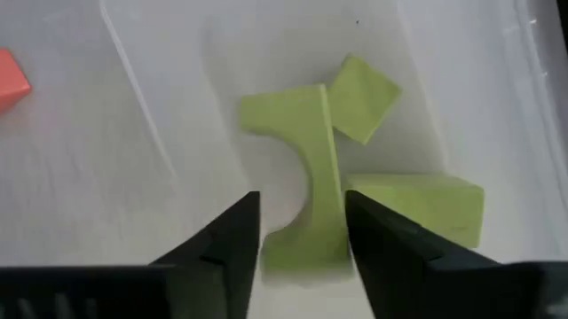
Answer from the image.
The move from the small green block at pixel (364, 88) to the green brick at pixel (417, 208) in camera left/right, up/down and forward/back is 1 in to the right, 2 in down and 0 in forward.
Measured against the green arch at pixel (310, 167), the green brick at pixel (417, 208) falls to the right in the image.
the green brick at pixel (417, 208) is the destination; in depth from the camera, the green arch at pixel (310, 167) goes farther
